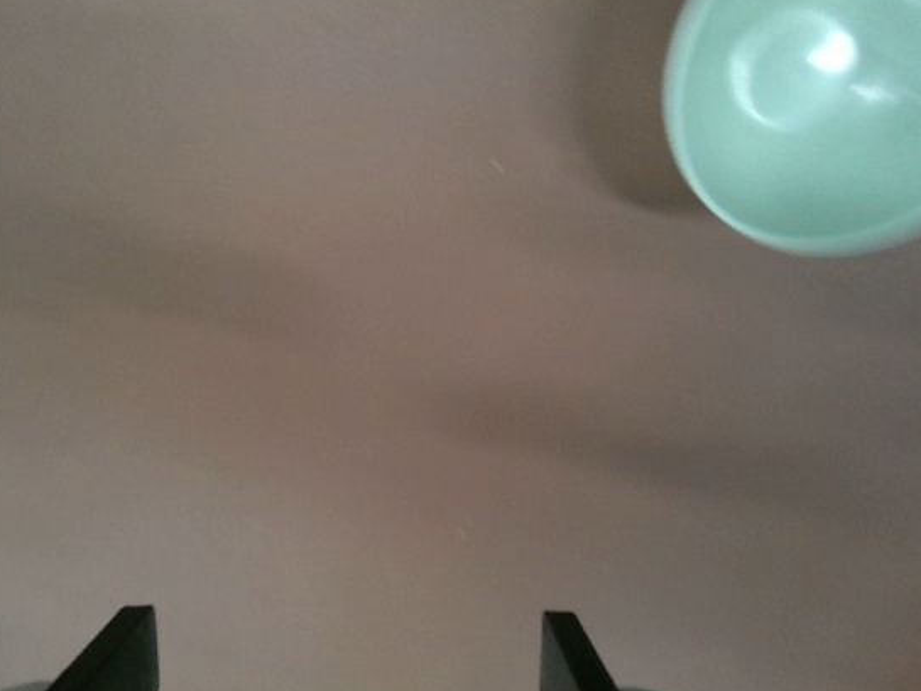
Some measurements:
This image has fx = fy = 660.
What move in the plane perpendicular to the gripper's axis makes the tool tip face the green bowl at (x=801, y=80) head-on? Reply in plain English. Jog 171 millimetres right and 170 millimetres up.
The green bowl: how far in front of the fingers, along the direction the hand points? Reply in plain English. I'd say 111 millimetres.
